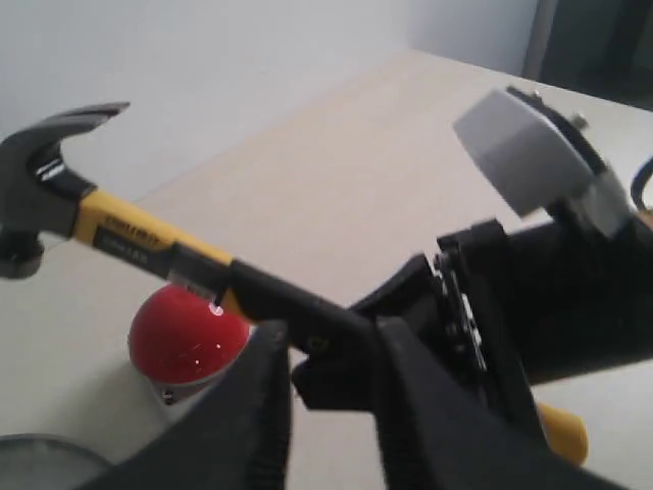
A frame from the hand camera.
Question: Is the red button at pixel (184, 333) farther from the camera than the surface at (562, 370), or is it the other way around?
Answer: red button at pixel (184, 333)

